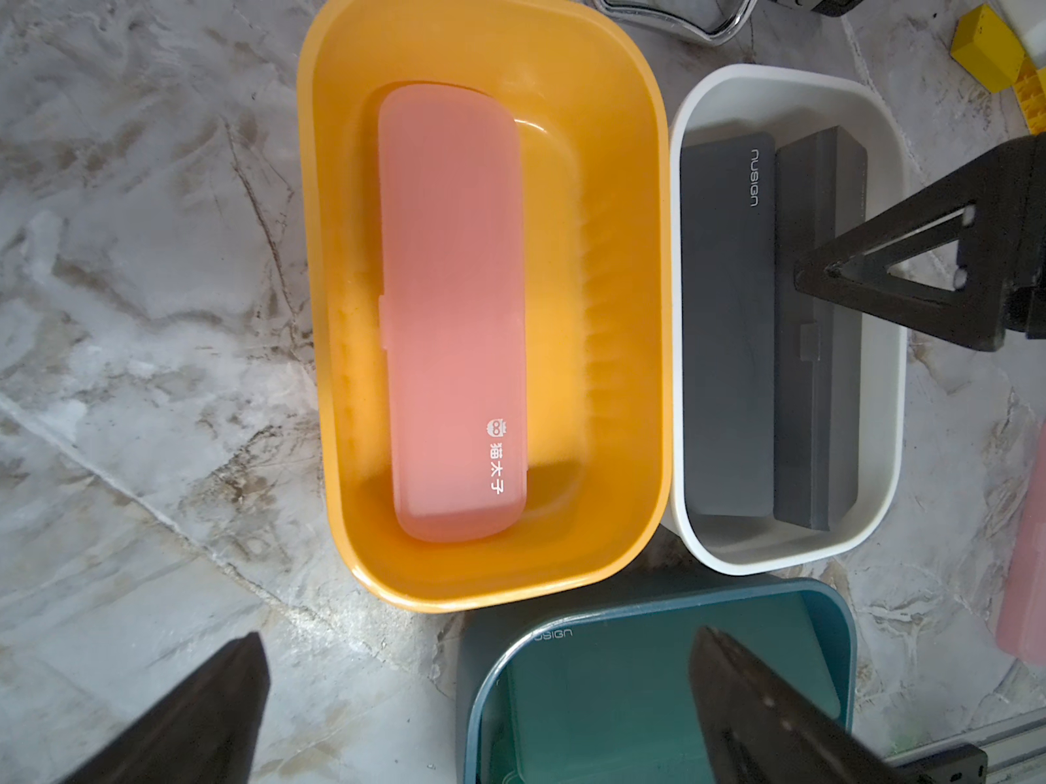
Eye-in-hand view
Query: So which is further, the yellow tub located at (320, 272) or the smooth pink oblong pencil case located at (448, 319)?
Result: The smooth pink oblong pencil case
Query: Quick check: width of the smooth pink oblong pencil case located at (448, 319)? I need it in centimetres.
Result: 7.6 centimetres
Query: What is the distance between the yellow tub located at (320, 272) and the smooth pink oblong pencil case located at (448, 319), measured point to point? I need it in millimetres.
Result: 72 millimetres
